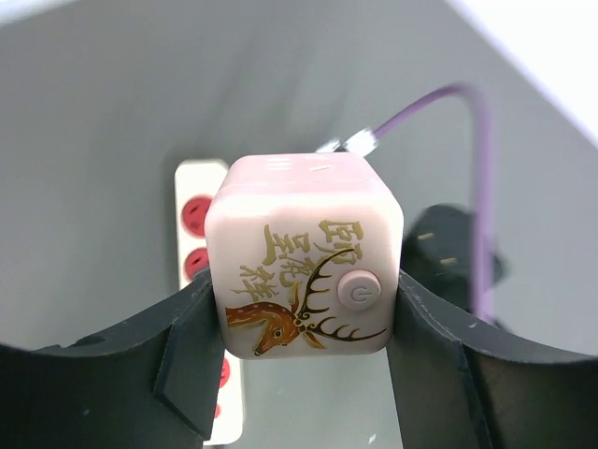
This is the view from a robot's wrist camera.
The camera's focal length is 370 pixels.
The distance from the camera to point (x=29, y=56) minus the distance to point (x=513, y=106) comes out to -26.6 centimeters.
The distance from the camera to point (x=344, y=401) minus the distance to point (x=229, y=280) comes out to 31.2 centimeters.
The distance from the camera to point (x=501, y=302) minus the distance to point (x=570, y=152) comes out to -8.5 centimeters.
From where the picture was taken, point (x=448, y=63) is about 50.2 centimeters away.
